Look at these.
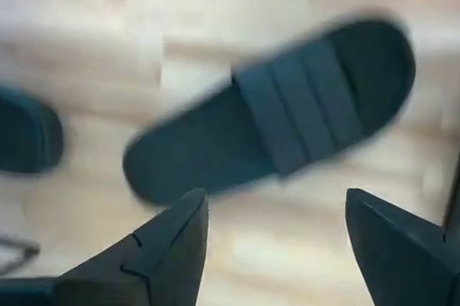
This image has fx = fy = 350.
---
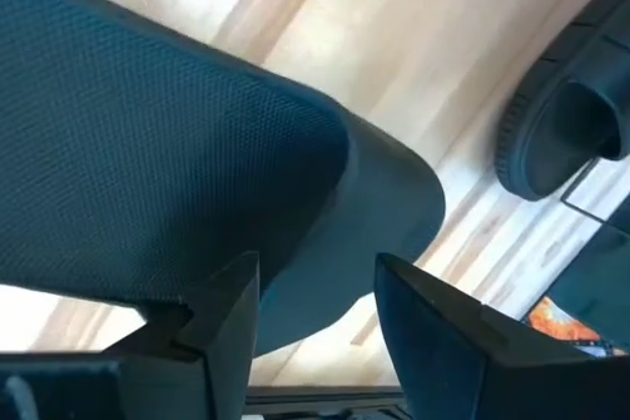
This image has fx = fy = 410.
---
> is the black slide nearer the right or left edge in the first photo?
right
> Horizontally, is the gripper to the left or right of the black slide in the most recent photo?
left
